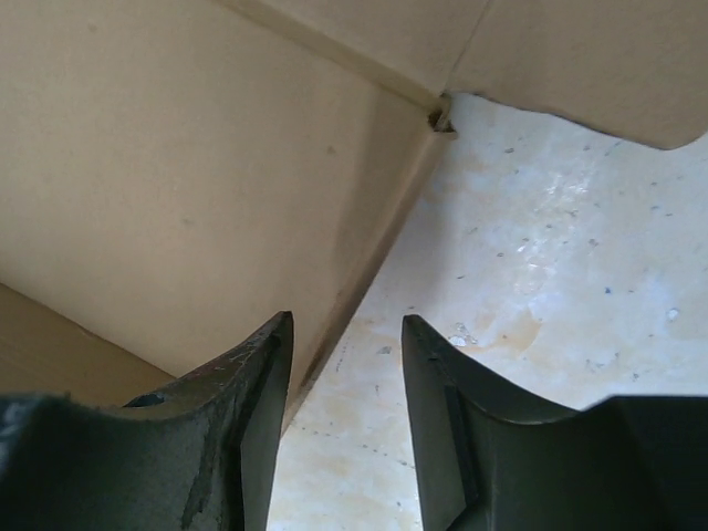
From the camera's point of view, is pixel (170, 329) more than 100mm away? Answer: Yep
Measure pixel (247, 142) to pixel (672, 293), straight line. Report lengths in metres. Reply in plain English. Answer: The distance of pixel (247, 142) from pixel (672, 293) is about 0.178m.
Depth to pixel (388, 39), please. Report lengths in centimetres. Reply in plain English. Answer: In this image, the depth of pixel (388, 39) is roughly 15.2cm.
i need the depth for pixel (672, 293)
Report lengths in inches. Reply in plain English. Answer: From where the picture was taken, pixel (672, 293) is about 6.5in away.
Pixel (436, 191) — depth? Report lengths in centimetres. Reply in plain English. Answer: In camera coordinates, pixel (436, 191) has a depth of 16.9cm.
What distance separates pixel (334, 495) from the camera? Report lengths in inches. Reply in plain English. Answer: Relative to the camera, pixel (334, 495) sits at a depth of 9.6in.
